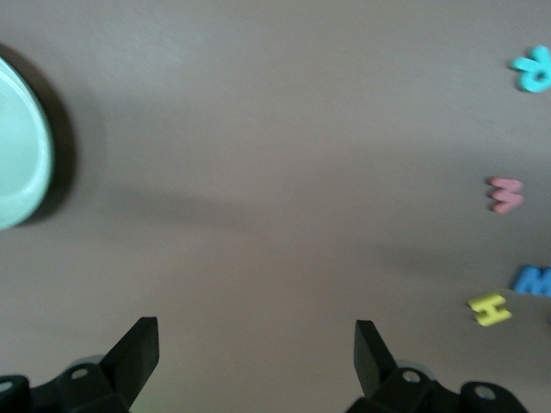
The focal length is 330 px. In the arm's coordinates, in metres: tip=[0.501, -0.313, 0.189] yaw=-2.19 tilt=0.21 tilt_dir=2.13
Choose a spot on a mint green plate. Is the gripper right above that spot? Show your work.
Mint green plate: at (26, 135)
Where the gripper would land: (282, 217)
Gap right in the image ≈ -0.263 m
Gap up in the image ≈ 0.090 m
Image right, in the arm's axes = (cos(yaw), sin(yaw)) = (cos(-2.19), sin(-2.19)) = (-0.580, -0.814)
Image up, in the arm's axes = (-sin(yaw), cos(yaw)) = (0.814, -0.580)
Move = gap right · image right + gap up · image up = -0.263 · (-0.580, -0.814) + 0.090 · (0.814, -0.580) = (0.226, 0.162) m
Target = tip + move = (0.501, -0.313) + (0.226, 0.162) = (0.727, -0.151) m
Distance to move = √(0.226² + 0.162²) = 0.278 m
Lined up (within 0.02 m)? 0.278 ≥ 0.02, so no
